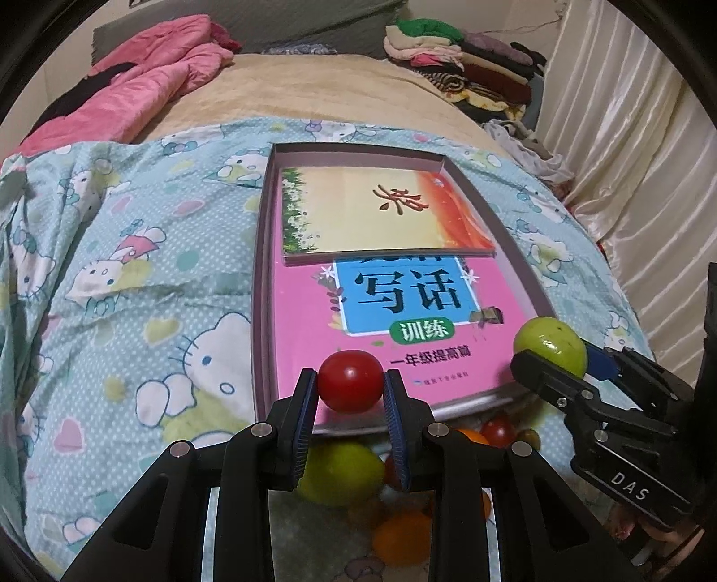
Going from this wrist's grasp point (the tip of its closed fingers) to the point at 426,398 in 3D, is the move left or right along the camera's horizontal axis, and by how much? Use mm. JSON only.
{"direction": "right", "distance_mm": 47}

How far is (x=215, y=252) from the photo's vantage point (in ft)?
0.67

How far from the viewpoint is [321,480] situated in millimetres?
117

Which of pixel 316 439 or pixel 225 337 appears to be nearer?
pixel 316 439

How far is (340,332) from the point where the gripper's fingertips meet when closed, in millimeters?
58

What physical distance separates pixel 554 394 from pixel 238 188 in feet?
1.03

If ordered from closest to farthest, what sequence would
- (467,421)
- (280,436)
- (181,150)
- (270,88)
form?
(280,436), (467,421), (181,150), (270,88)

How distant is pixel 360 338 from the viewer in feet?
0.61

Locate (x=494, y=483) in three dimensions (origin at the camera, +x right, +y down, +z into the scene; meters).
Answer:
(0.041, 0.051, 0.060)

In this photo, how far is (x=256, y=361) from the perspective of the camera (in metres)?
0.14

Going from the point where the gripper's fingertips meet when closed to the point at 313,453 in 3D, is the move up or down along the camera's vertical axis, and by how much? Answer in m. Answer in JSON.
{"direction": "down", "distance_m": 0.041}

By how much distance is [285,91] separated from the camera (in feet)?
1.64

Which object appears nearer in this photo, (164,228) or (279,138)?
(164,228)

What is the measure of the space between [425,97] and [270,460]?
2.943 ft

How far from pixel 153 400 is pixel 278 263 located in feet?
0.45

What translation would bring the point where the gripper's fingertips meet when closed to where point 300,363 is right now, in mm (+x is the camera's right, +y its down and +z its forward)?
(-32, 1, 38)

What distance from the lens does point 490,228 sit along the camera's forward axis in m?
0.26

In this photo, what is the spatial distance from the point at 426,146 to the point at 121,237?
17.29 inches

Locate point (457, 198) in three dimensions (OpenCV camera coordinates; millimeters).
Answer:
(121, -126, 288)

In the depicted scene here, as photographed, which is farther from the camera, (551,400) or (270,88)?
(270,88)

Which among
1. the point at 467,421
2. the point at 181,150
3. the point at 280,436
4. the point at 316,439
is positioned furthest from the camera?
the point at 181,150

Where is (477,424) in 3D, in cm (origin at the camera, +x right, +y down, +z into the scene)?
(8.5, 8.0, 16.3)

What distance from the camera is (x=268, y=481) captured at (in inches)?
2.45

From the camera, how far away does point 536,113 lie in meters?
1.08

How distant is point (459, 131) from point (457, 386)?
58.5cm

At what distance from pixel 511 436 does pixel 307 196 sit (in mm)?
267

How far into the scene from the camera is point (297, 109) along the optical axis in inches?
16.50
